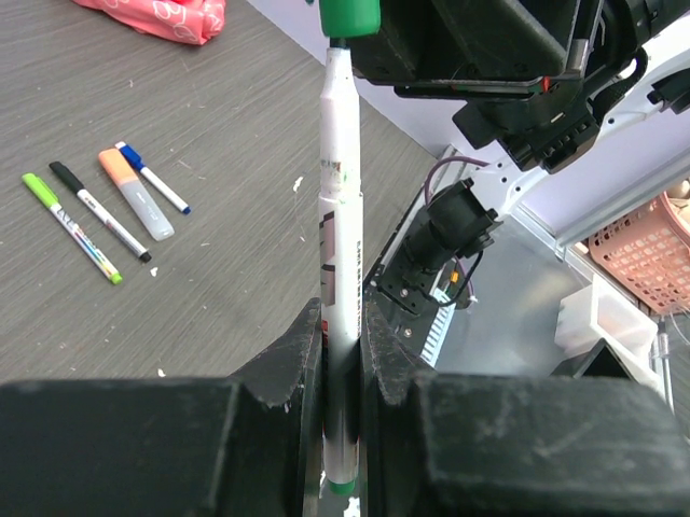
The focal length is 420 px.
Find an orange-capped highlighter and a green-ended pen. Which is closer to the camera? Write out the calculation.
Orange-capped highlighter: at (111, 158), depth: about 45.3 cm
Green-ended pen: at (37, 185), depth: about 40.9 cm
Depths: 40.9 < 45.3
Closer to the camera: green-ended pen
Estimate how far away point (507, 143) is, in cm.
27.2
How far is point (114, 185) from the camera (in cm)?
45.7
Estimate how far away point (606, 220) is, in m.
0.768
